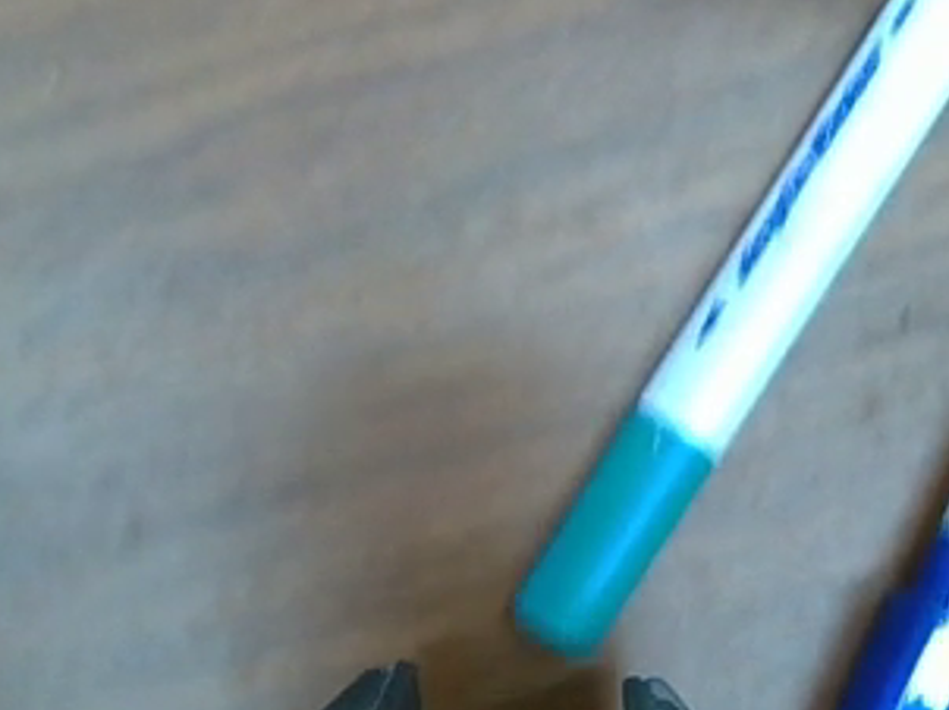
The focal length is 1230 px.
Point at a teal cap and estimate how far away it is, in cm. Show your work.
Position in the image: (645, 479)
Opposite edges: (542, 643), (675, 433)
Size in the image = sqrt((675 - 542)^2 + (643 - 433)^2) = 249 px
Real size ≈ 3.1 cm
Distance = focal length * real size / size in the image = 1230 * 3.1 / 249 = 15.3 cm
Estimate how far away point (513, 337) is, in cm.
15.6
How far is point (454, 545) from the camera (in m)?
0.158
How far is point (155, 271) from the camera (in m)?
0.151
